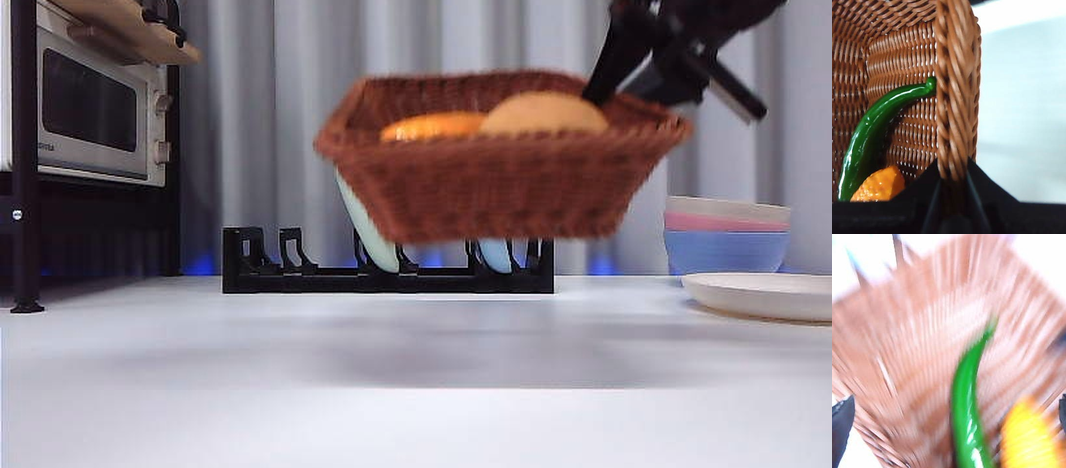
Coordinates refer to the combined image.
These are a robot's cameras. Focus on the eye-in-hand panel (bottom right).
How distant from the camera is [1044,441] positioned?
224 mm

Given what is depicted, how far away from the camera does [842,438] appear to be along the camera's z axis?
126 mm

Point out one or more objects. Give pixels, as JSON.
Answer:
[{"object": "cucumber", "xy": [969, 418]}, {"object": "basket", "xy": [906, 357]}]

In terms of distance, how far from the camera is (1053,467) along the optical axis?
0.056 meters

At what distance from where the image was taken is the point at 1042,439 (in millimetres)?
222

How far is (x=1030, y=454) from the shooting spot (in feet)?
0.272

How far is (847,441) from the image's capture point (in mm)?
133
